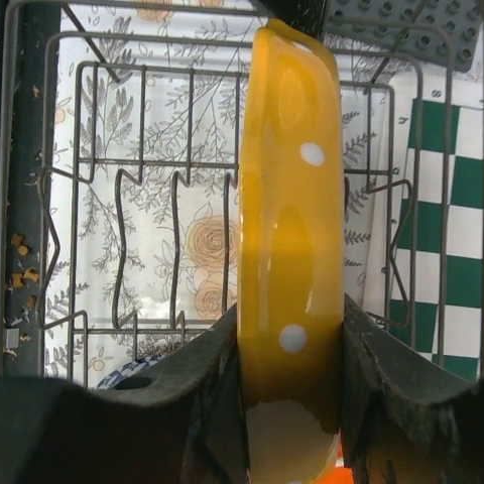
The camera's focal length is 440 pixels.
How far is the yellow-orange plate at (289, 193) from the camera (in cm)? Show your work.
Real size ≈ 2.7 cm
Opposite edges: (240, 252), (341, 252)
Size in pixels = 341 - 240 = 101 px
Distance from the camera = focal length · real size / size in pixels = 440 · 2.7 / 101 = 11.8 cm
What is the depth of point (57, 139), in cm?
29.7
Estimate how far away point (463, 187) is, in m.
0.325
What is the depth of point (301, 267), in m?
0.112
